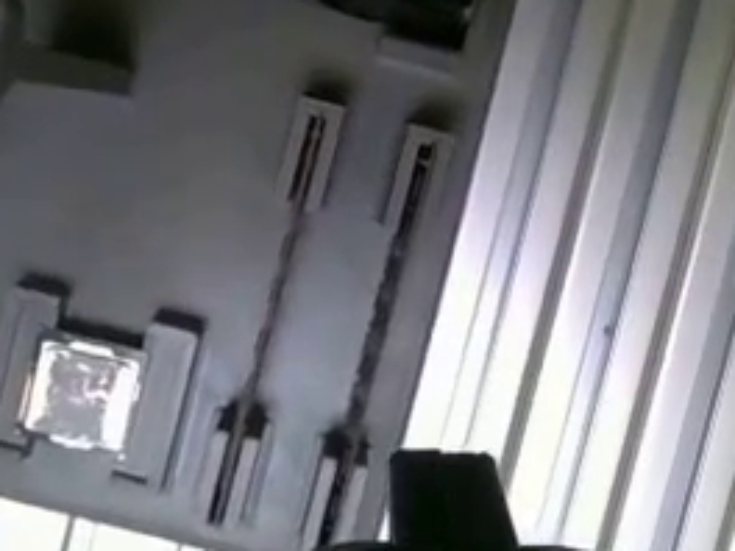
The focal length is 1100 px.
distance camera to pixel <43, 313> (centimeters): 36.8
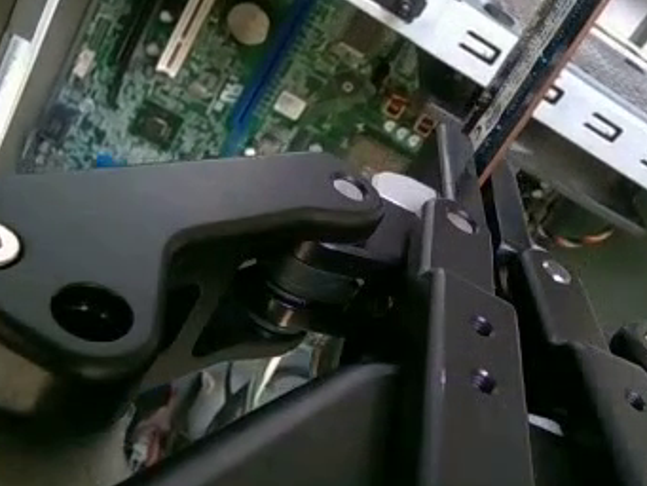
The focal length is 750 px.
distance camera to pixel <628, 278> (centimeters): 30.8
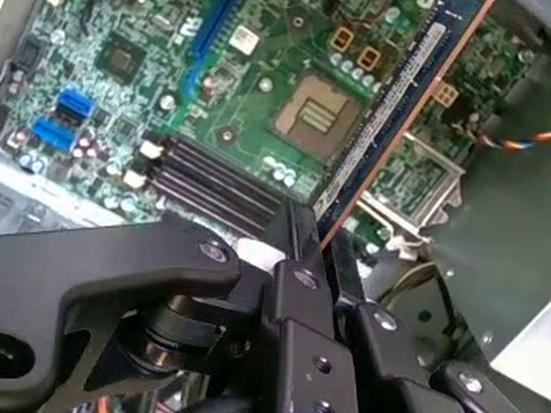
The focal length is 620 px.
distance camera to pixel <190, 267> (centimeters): 10.0
